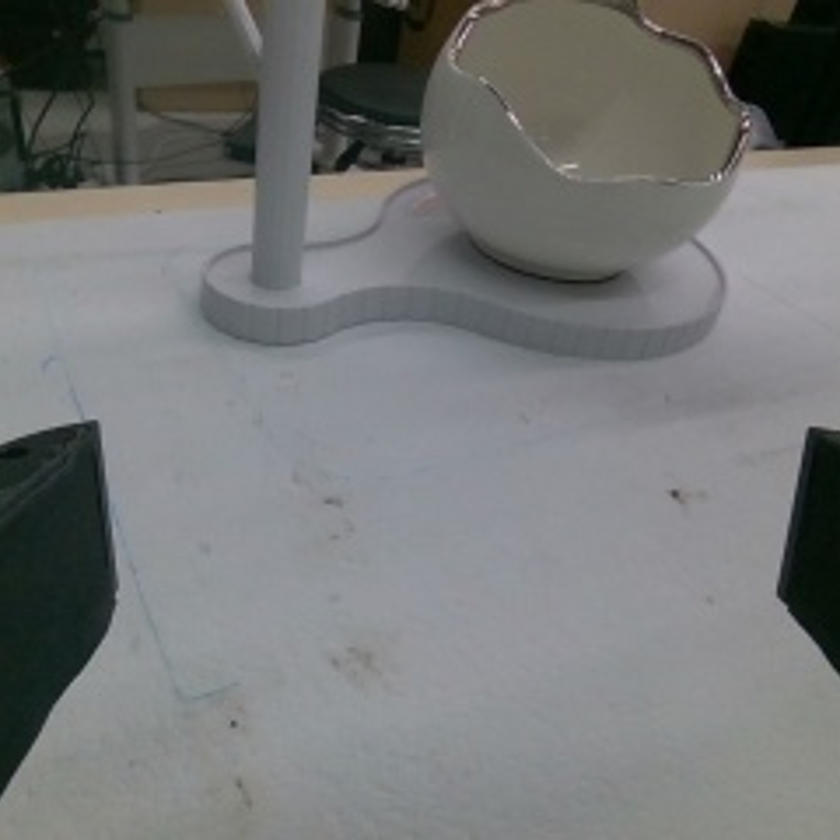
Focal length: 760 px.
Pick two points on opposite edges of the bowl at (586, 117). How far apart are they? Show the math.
Physical span ≈ 13.1 cm
Edges: (425, 140), (747, 140)
Span in pixels = 747 - 425 = 322 px
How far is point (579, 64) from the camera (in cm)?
35.0
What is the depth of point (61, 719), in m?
0.17
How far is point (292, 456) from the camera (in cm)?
24.5
